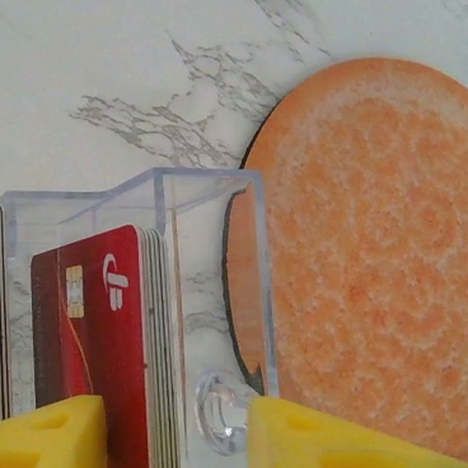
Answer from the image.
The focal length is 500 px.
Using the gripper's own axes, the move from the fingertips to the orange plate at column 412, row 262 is 11.4 cm to the right, 4.5 cm down and 14.6 cm forward.
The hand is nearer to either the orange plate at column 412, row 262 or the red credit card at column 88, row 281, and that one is the red credit card.
